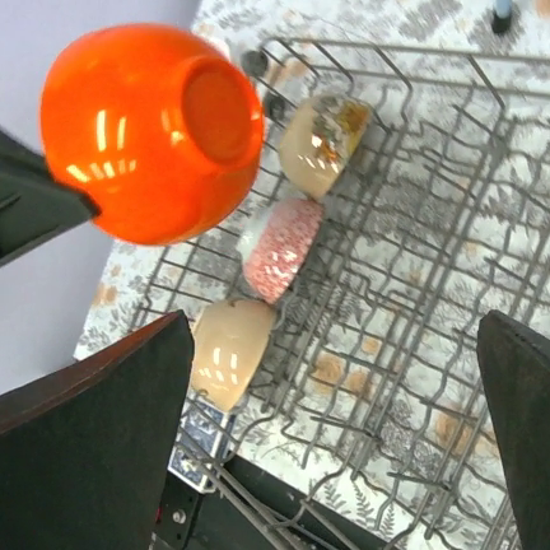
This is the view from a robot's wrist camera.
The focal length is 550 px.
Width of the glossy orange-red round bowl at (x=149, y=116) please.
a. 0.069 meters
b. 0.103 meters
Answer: b
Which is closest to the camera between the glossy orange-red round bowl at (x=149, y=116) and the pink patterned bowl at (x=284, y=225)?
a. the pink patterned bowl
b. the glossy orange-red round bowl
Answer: b
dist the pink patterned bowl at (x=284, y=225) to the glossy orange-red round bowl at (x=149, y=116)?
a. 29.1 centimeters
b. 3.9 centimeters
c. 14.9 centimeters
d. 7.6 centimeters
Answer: a
